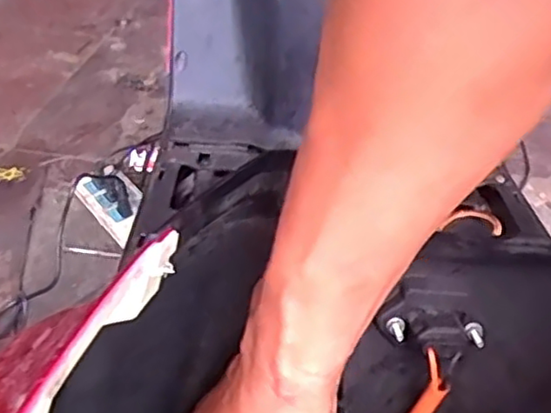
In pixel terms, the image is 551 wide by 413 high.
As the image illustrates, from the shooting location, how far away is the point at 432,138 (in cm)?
20.9

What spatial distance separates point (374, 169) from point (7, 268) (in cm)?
90.4

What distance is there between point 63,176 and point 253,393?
94.3cm

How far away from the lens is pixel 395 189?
219 mm

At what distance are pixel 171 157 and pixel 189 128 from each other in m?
0.04

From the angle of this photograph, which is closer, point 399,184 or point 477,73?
point 477,73

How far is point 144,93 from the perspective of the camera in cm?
138.7

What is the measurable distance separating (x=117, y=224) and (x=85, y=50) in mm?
685

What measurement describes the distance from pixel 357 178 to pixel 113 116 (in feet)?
3.78

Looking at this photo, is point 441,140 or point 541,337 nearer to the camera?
point 441,140

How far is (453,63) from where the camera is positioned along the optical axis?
19.5 cm

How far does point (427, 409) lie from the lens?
1.126ft

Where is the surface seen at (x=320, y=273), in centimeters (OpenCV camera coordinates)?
(1.6, 2.4, 23.8)

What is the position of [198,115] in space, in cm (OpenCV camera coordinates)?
(-8.7, -10.5, 73.7)

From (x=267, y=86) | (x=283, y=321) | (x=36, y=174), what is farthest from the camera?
(x=36, y=174)

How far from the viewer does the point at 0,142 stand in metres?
1.20

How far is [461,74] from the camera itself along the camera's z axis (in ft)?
0.65

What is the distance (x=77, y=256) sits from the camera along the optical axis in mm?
1000

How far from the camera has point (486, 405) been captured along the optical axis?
1.195ft

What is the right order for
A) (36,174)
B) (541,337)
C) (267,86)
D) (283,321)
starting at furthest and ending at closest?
(36,174)
(267,86)
(541,337)
(283,321)

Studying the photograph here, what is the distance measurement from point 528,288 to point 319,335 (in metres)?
0.14

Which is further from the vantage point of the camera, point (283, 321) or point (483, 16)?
point (283, 321)

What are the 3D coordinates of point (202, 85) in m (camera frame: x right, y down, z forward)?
(-0.085, -0.140, 0.746)
